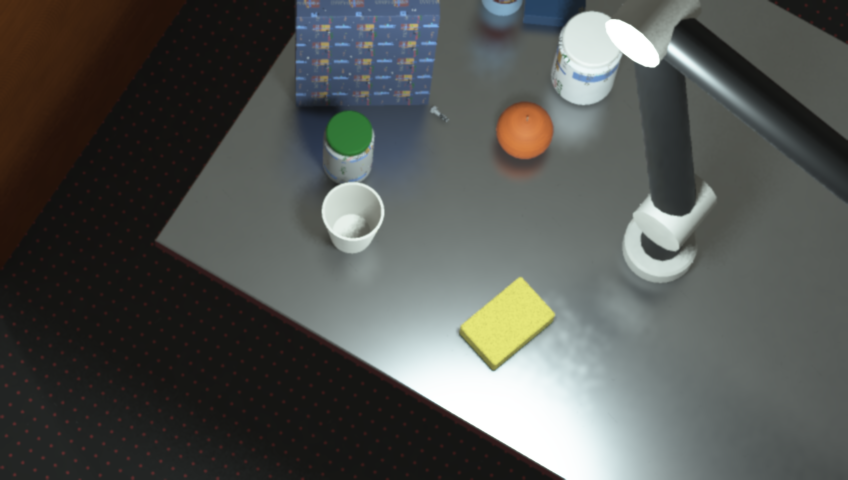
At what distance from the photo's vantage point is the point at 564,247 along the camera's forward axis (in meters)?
3.65

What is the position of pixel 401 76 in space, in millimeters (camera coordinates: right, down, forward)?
(-31, -223, 3613)

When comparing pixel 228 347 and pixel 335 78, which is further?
pixel 228 347

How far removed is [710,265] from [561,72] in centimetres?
33.6

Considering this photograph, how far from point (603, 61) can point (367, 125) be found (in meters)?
0.33

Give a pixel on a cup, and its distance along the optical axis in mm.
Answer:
(352, 216), 3649 mm

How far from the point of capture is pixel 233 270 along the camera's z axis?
3.62 meters

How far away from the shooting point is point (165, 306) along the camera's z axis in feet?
14.33

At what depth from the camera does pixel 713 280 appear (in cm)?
364.9

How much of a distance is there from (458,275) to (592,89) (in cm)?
31.8

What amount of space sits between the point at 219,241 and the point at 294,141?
0.18m

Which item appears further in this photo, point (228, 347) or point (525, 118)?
point (228, 347)

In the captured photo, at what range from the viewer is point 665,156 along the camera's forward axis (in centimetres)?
332.1

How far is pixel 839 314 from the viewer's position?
3.64 m

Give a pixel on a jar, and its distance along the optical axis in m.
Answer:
(348, 147), 3.557 m

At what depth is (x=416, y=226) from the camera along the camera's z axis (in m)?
3.65

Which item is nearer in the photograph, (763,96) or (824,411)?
(763,96)

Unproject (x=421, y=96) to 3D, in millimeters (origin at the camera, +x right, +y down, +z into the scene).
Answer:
(-3, -199, 3683)

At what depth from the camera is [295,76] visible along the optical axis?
3.67 meters
